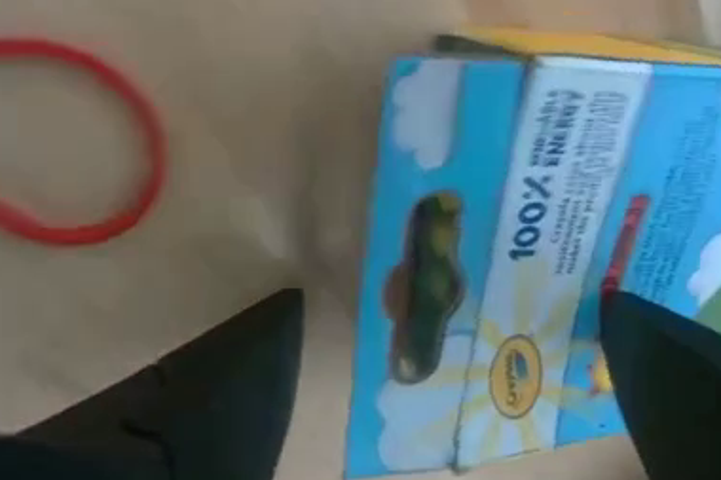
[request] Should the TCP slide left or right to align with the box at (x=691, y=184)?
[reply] right
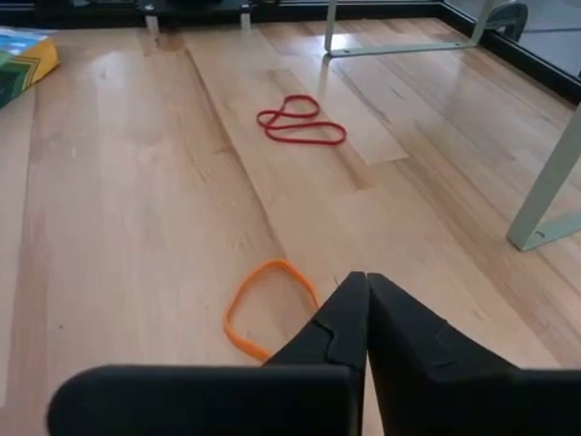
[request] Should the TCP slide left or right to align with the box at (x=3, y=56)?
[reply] left
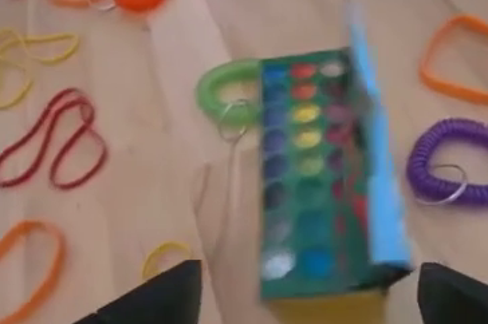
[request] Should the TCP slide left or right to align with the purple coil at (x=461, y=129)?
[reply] right
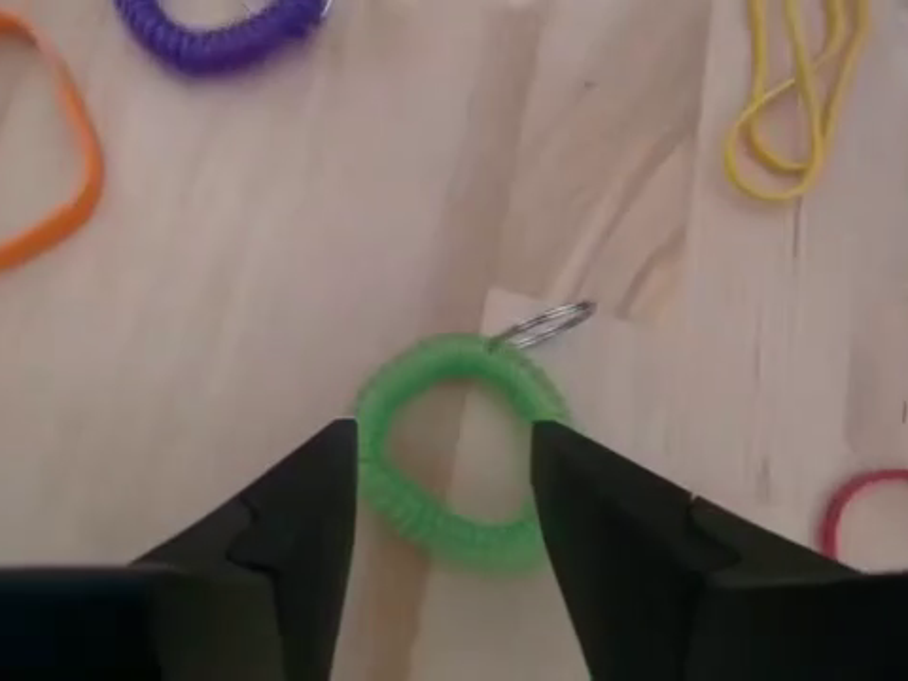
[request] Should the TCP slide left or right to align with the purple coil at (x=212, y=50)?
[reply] left
